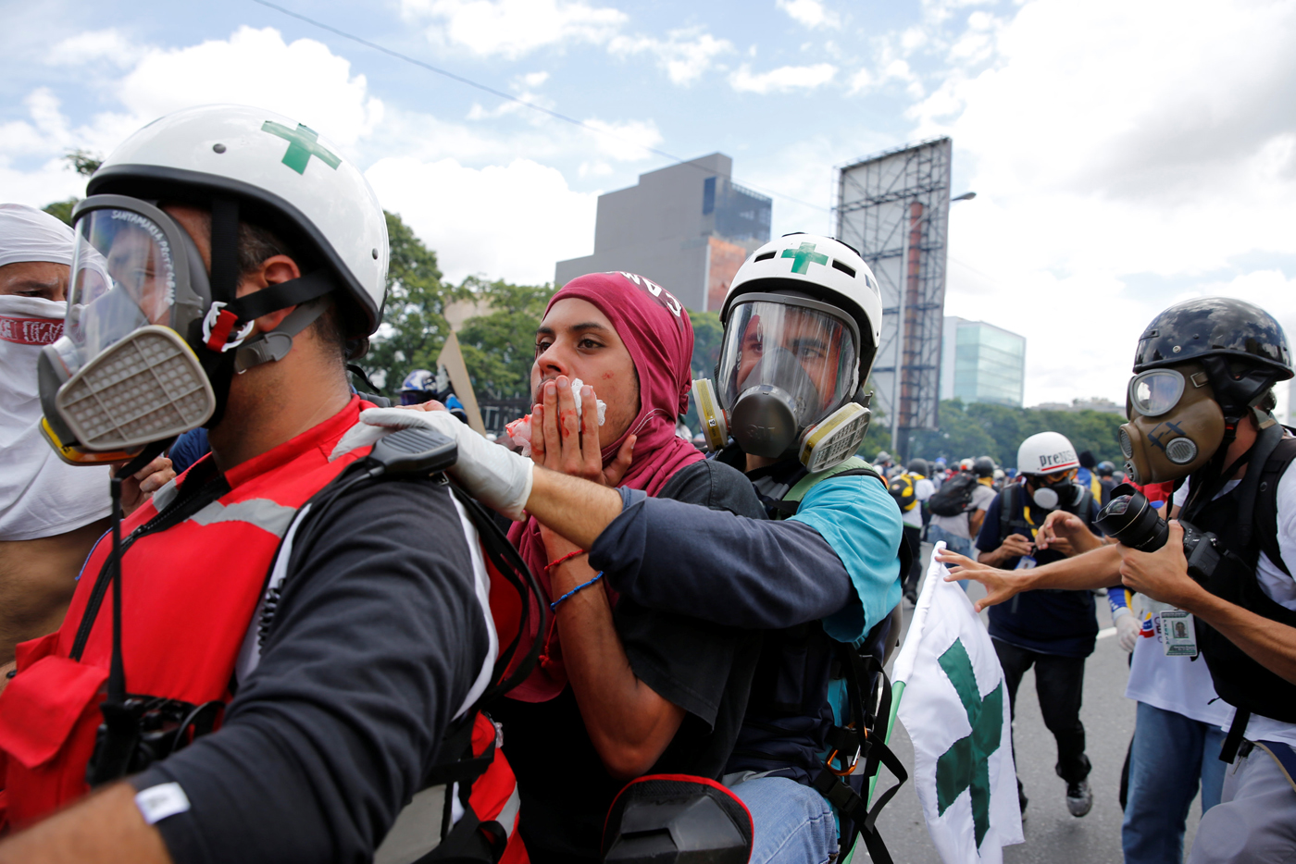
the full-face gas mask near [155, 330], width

around 0.176m

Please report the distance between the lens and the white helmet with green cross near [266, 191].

around 0.744m

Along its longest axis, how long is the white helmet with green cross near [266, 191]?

around 0.253m

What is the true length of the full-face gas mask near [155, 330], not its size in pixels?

around 0.248m

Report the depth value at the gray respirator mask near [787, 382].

around 1.245m

